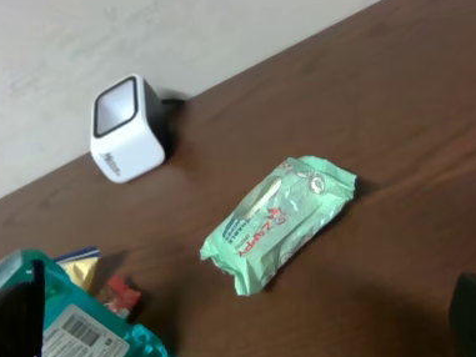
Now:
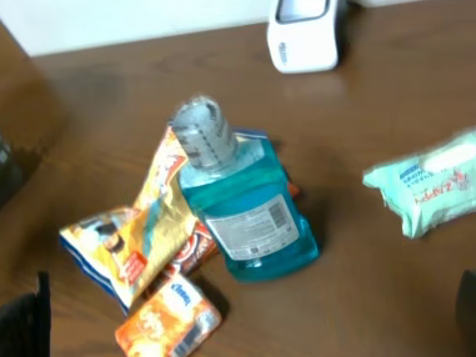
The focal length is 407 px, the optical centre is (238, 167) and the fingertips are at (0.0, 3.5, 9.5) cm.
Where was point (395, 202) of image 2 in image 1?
[226, 264]
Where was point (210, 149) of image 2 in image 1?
out of view
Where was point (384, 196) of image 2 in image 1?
[216, 263]
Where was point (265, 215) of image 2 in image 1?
[62, 336]
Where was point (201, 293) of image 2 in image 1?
out of view
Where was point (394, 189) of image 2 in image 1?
[220, 250]
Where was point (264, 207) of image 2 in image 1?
[54, 328]
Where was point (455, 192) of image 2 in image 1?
[275, 229]
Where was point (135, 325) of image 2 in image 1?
out of view
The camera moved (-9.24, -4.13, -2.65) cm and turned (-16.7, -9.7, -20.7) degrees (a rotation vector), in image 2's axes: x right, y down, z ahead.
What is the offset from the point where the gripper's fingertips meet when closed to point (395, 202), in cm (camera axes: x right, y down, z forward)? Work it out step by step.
Same point in image 1: (226, 264)
Lens distortion: small
Without the rotation = (226, 264) rotated by (16.7, 9.7, 20.7) degrees = (282, 148)
Shift in x = 282 - 395 = -113 px
Pixels from centre = 282 - 238 = 44 px
Depth = (focal length * move right - pixels from centre * move ahead) / shift = (407 * (-9.24) - 44 * (-2.65)) / (-113) = (-3760.68 - (-116.6)) / (-113) = -3644.08 / (-113) = 32.2 cm
Right of the camera = (x - centre x) * depth / focal length = (395 - 238) * 32.2 / 407 = 12.4 cm
Down from the camera = (y - centre y) * depth / focal length = (202 - 167) * 32.2 / 407 = 2.8 cm
From the fingertips = (right, down, depth) - fingertips = (12.4, 2.8, 32.2) - (0.0, 3.5, 9.5) = (12.4, -0.7, 22.7) cm
Would closing now pinch that exact spot? no
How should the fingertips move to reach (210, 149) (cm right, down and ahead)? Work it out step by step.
Same point in image 1: out of view, so can't triangulate
Estimated depth: about 23.8 cm
Right of the camera = (x - centre x) * depth / focal length = (210 - 238) * 23.8 / 407 = -1.6 cm
Down from the camera = (y - centre y) * depth / focal length = (149 - 167) * 23.8 / 407 = -1.1 cm
From the fingertips = (right, down, depth) - fingertips = (-1.6, -1.1, 23.8) - (0.0, 3.5, 9.5) = (-1.6, -4.6, 14.3) cm
Would closing now pinch that exact spot? no
